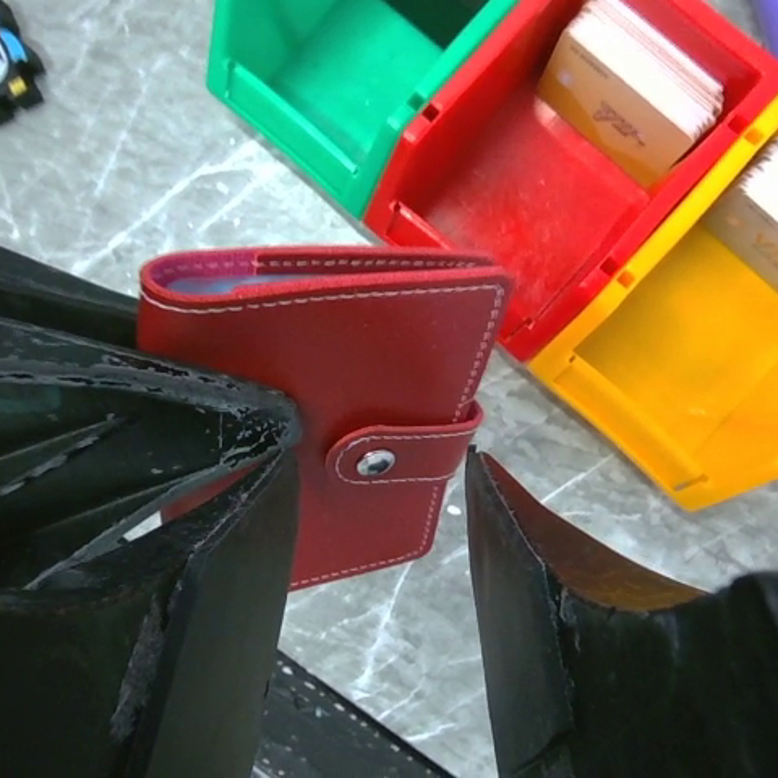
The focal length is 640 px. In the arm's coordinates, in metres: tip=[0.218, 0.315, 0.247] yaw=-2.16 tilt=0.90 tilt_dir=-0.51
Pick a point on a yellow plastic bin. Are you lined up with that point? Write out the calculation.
Yellow plastic bin: pixel (691, 363)
Where the gripper would land, going straight down: (383, 462)
Gap right in the image ≈ 0.148 m
Gap up in the image ≈ 0.035 m
Image right, in the arm's axes = (cos(yaw), sin(yaw)) = (cos(-2.16), sin(-2.16)) = (-0.556, -0.831)
Image up, in the arm's axes = (-sin(yaw), cos(yaw)) = (0.831, -0.556)
Move = gap right × image right + gap up × image up = 0.148 × (-0.556, -0.831) + 0.035 × (0.831, -0.556) = (-0.053, -0.142) m
New position = tip + move = (0.218, 0.315) + (-0.053, -0.142) = (0.165, 0.173) m
Distance to move = √((-0.053)² + (-0.142)²) = 0.152 m
Lined up (within 0.02 m)? 0.152 ≥ 0.02, so no
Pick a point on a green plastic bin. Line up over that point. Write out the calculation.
Green plastic bin: pixel (331, 76)
Where the gripper would land, going straight down: (383, 462)
Gap right in the image ≈ -0.064 m
Gap up in the image ≈ 0.211 m
Image right, in the arm's axes = (cos(yaw), sin(yaw)) = (cos(-2.16), sin(-2.16)) = (-0.556, -0.831)
Image up, in the arm's axes = (-sin(yaw), cos(yaw)) = (0.831, -0.556)
Move = gap right × image right + gap up × image up = -0.064 × (-0.556, -0.831) + 0.211 × (0.831, -0.556) = (0.211, -0.064) m
New position = tip + move = (0.218, 0.315) + (0.211, -0.064) = (0.429, 0.251) m
Distance to move = √(0.211² + (-0.064)²) = 0.220 m
Lined up already (within 0.02 m)? 0.220 ≥ 0.02, so no
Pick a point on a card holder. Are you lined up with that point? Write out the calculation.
Card holder: pixel (378, 336)
Where the gripper would land, going straight down: (383, 462)
Gap right in the image ≈ 0.003 m
Gap up in the image ≈ 0.028 m
Image right, in the arm's axes = (cos(yaw), sin(yaw)) = (cos(-2.16), sin(-2.16)) = (-0.556, -0.831)
Image up, in the arm's axes = (-sin(yaw), cos(yaw)) = (0.831, -0.556)
Move = gap right × image right + gap up × image up = 0.003 × (-0.556, -0.831) + 0.028 × (0.831, -0.556) = (0.022, -0.018) m
New position = tip + move = (0.218, 0.315) + (0.022, -0.018) = (0.240, 0.297) m
Distance to move = √(0.022² + (-0.018)²) = 0.028 m
Lined up (within 0.02 m)? 0.028 ≥ 0.02, so no
